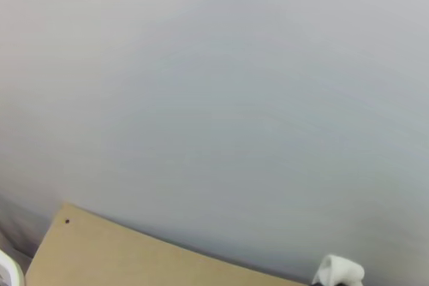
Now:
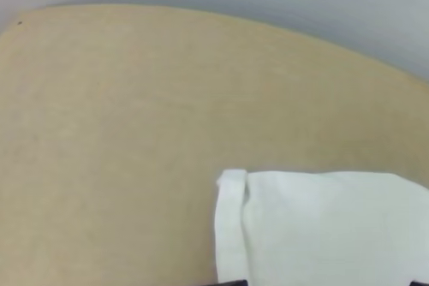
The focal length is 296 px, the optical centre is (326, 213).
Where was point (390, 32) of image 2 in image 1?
[409, 277]
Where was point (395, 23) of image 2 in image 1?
[414, 271]
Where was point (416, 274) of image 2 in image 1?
out of view
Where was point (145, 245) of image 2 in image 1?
out of view
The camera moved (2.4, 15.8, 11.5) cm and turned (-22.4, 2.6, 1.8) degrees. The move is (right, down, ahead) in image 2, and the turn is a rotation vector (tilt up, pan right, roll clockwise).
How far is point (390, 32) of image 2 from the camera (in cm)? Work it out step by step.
Match in image 1: (409, 277)
Lens distortion: too large to triangulate
Depth ≈ 33.1 cm
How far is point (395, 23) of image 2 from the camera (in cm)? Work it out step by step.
Match in image 1: (414, 271)
Lens distortion: too large to triangulate
Depth ≈ 31.7 cm
